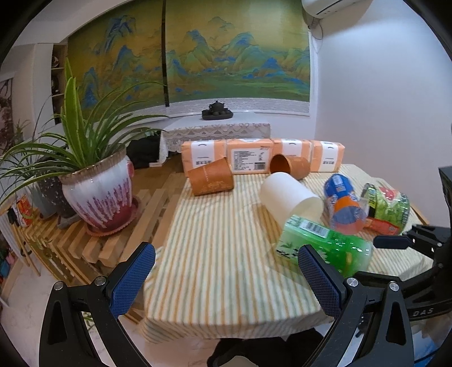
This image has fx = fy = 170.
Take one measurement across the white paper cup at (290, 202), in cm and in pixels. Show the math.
Real size ≈ 6.9 cm
Edge pixels: (276, 222), (304, 185)
Size in pixels = √((304 − 276)² + (222 − 185)²) = 46 px
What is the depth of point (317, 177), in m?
0.42
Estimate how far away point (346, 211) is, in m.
0.22
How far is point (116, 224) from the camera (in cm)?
28.7
